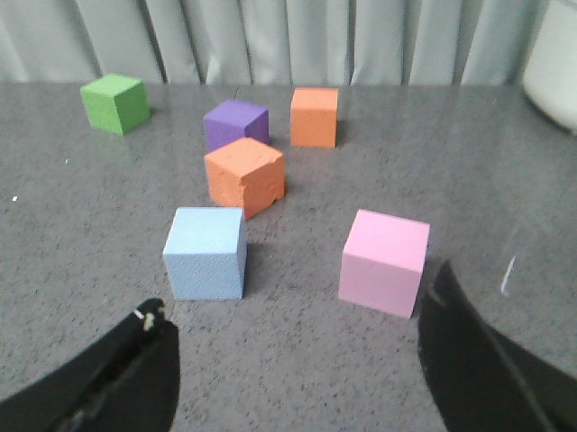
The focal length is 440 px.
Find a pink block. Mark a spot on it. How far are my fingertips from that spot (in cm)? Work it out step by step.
Where the fingertips would meet: pixel (297, 327), depth ≈ 11.7 cm
Pink block: pixel (385, 247), depth ≈ 35.7 cm
Forward = object depth - fingertip depth = 35.7 - 11.7 = 24.0 cm
Right of the fingertips ≈ 7.7 cm
Down from the fingertips ≈ 0.2 cm
Distance = √(forward² + right² + down²) = √(24.0² + 7.7² + 0.2²) = 25.2 cm
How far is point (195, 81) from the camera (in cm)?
78.2
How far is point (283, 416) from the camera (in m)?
0.312
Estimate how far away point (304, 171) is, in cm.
55.3
